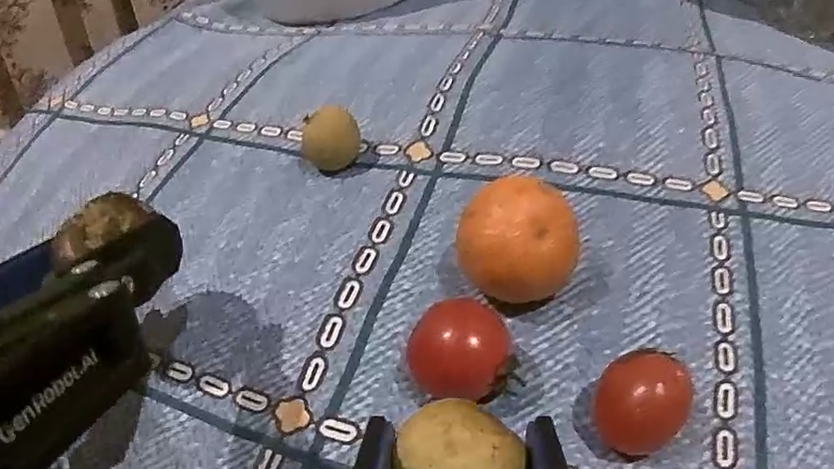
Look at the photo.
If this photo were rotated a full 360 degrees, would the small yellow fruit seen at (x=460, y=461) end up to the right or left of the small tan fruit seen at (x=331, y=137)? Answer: right
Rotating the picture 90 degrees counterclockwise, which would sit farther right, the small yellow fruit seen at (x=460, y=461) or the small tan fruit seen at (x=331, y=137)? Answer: the small yellow fruit
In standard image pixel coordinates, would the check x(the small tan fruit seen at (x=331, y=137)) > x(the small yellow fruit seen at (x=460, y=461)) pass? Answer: no
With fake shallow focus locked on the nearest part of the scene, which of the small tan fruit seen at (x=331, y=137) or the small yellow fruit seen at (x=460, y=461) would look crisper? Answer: the small yellow fruit
